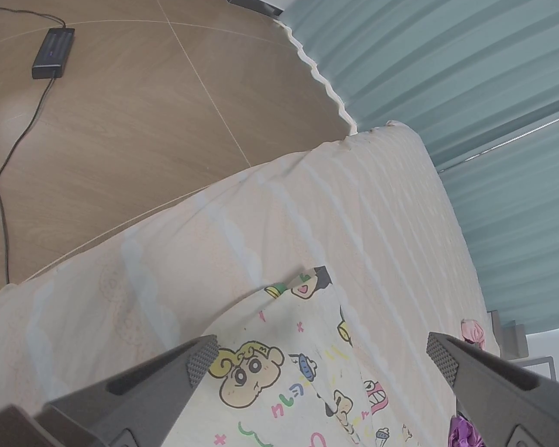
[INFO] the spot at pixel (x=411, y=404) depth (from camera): 237 mm
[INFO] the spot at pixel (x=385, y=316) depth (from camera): 268 mm
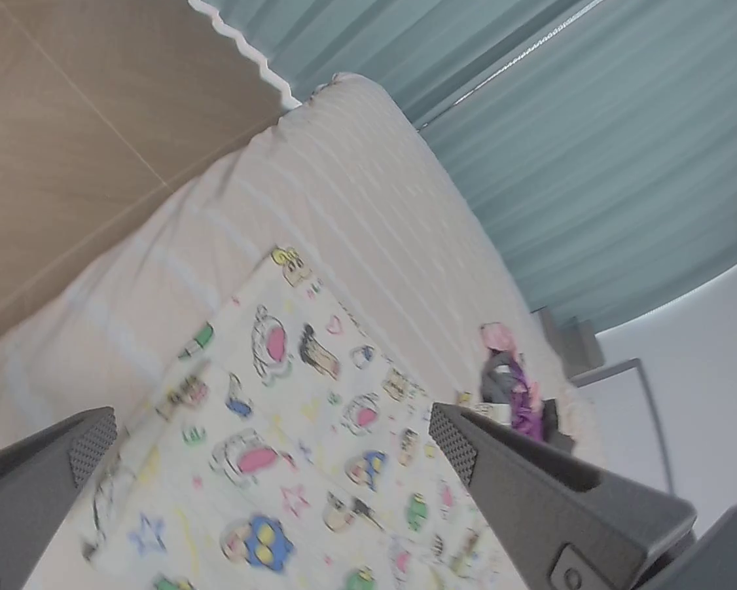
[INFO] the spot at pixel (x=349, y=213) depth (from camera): 512 mm
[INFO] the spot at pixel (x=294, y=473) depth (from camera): 247 mm
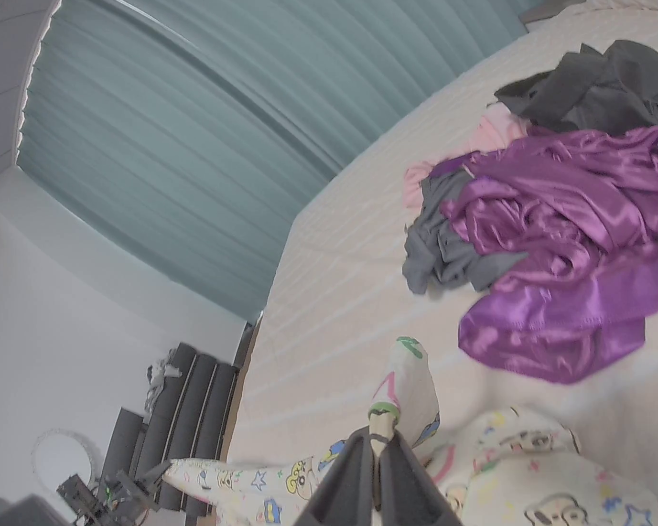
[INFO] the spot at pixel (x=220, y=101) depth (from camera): 1236 mm
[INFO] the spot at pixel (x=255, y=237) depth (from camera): 1788 mm
